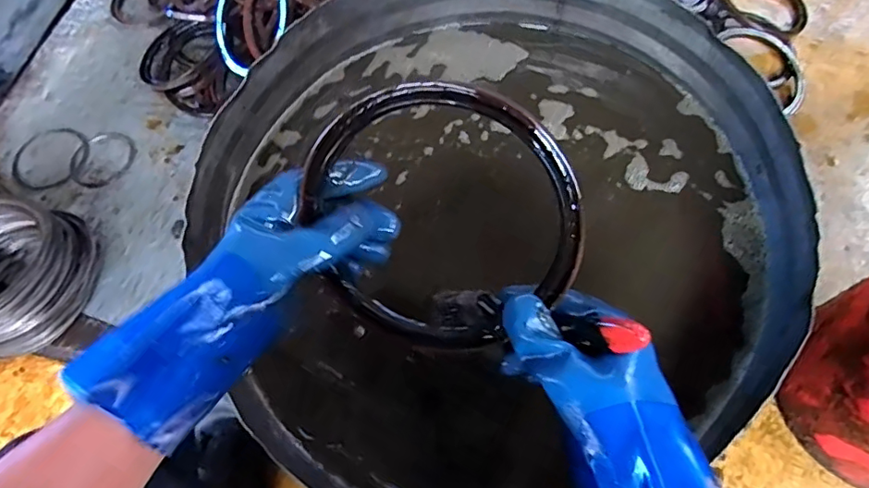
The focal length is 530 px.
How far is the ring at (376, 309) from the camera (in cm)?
36.4
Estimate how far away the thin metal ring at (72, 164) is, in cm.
99.7
